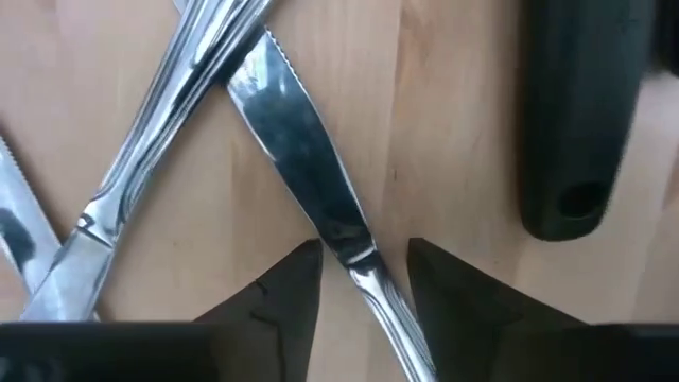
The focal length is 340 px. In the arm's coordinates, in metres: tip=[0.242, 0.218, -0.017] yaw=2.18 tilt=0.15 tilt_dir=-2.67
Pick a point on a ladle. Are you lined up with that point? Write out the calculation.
Ladle: pixel (578, 117)
Spot straight below the gripper: (369, 250)
Gap right in the image ≈ 0.050 m
Gap up in the image ≈ 0.042 m
Image right, in the arm's axes = (cos(yaw), sin(yaw)) = (cos(2.18), sin(2.18)) = (-0.572, 0.820)
Image up, in the arm's axes = (-sin(yaw), cos(yaw)) = (-0.820, -0.572)
Move = gap right × image right + gap up × image up = 0.050 × (-0.572, 0.820) + 0.042 × (-0.820, -0.572) = (-0.063, 0.017) m
Target = tip + move = (0.242, 0.218) + (-0.063, 0.017) = (0.179, 0.235) m
Distance to move = √((-0.063)² + 0.017²) = 0.065 m
Lined up (within 0.02 m)? 0.065 ≥ 0.02, so no
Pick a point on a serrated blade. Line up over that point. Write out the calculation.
Serrated blade: pixel (308, 181)
Spot straight below the gripper: (369, 250)
Gap right in the image ≈ -0.019 m
Gap up in the image ≈ 0.024 m
Image right, in the arm's axes = (cos(yaw), sin(yaw)) = (cos(2.18), sin(2.18)) = (-0.572, 0.820)
Image up, in the arm's axes = (-sin(yaw), cos(yaw)) = (-0.820, -0.572)
Move = gap right × image right + gap up × image up = -0.019 × (-0.572, 0.820) + 0.024 × (-0.820, -0.572) = (-0.009, -0.029) m
Target = tip + move = (0.242, 0.218) + (-0.009, -0.029) = (0.233, 0.189) m
Distance to move = √((-0.009)² + (-0.029)²) = 0.030 m
Already lined up (within 0.02 m)? 0.030 ≥ 0.02, so no
